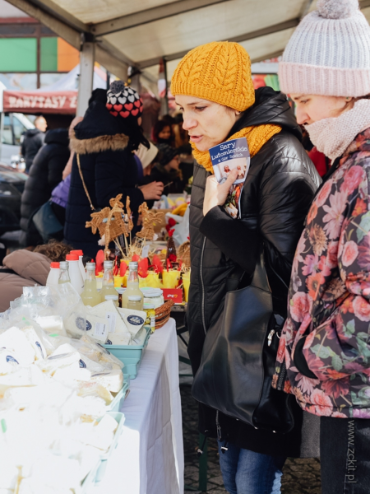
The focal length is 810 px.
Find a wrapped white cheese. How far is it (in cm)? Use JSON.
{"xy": [81, 360], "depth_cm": 203.4}
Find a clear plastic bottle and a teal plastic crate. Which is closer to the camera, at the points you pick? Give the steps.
Clear plastic bottle: pixel (132, 286), depth ~ 276.5 cm
Teal plastic crate: pixel (131, 354), depth ~ 229.8 cm
Compare the depths: 229.8 < 276.5
Answer: teal plastic crate
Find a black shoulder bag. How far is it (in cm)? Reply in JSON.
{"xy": [246, 359], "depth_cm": 212.0}
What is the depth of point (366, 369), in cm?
181.6
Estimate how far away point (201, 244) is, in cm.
237.6
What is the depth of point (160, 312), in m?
2.89
